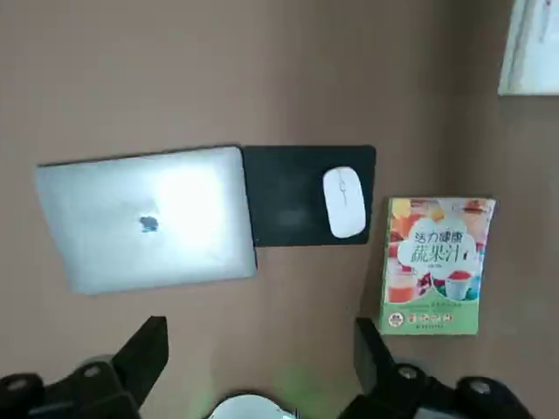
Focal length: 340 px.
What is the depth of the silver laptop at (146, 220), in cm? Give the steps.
Actual size ≈ 30.4 cm
Opposite edges: (51, 231), (248, 210)
Size in pixels = √((248 - 51)² + (231 - 210)²) = 198 px
Distance = focal length · actual size / size in pixels = 340 · 30.4 / 198 = 52.2 cm
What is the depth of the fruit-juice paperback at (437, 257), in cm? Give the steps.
Actual size ≈ 24.0 cm
Opposite edges: (431, 334), (442, 198)
Size in pixels = √((442 - 431)² + (334 - 198)²) = 136 px
Distance = focal length · actual size / size in pixels = 340 · 24.0 / 136 = 60.0 cm
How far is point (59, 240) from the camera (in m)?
0.520
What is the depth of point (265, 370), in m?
0.628
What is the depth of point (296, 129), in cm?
50.2
